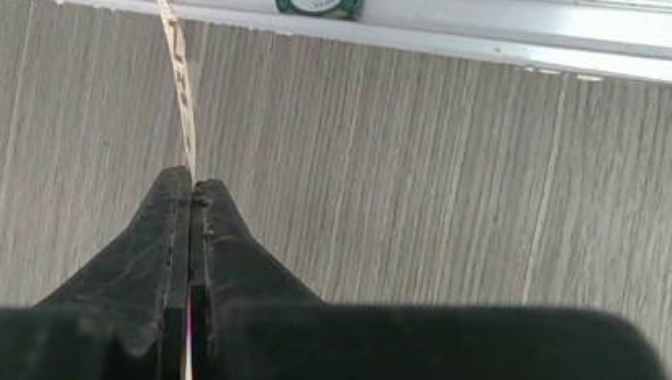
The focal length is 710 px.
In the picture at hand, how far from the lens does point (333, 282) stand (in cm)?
28.4

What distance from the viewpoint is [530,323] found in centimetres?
3.8

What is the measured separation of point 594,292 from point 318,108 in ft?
0.377

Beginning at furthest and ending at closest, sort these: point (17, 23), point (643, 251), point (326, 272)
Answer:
point (17, 23), point (326, 272), point (643, 251)

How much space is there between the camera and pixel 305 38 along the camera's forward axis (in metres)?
0.280

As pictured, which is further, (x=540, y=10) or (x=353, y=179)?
(x=540, y=10)

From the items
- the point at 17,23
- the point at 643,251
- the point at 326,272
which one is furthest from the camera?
the point at 17,23

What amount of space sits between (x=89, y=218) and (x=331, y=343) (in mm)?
292

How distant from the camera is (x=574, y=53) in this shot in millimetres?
298

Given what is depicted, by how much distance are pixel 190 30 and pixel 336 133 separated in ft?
0.251

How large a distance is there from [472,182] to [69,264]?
0.578 feet

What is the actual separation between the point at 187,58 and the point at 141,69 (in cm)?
2.3

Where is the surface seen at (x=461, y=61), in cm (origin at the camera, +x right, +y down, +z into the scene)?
(4.5, -4.8, 26.8)

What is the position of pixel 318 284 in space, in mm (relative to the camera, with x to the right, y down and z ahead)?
(-8, 36, 285)

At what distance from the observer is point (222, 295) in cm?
8.6

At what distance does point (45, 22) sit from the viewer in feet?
1.000

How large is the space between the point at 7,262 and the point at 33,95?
80 mm

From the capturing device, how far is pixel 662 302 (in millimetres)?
260

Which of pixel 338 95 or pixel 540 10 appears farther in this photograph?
pixel 540 10

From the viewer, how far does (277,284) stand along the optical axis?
9.2 centimetres

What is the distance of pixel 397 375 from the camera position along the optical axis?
3.5 cm

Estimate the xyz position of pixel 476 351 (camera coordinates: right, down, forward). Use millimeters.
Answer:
(6, 8, 36)
